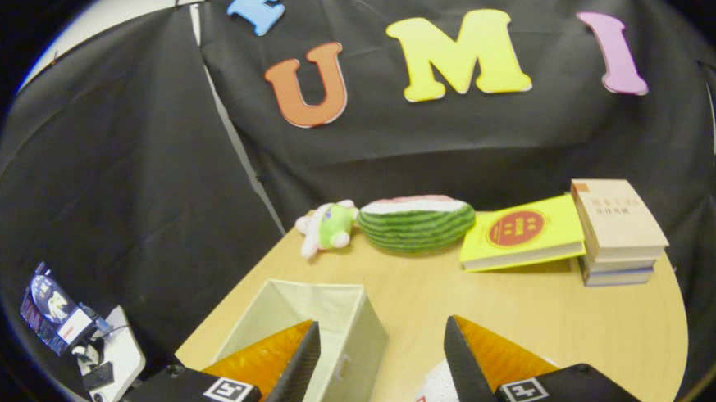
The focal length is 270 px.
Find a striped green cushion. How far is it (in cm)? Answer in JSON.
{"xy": [417, 223], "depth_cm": 59.3}
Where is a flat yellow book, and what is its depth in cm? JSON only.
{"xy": [523, 232], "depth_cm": 51.1}
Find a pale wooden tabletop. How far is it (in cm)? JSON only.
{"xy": [589, 322], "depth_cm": 35.5}
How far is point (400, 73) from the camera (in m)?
0.67
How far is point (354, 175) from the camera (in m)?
0.93
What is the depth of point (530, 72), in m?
0.53
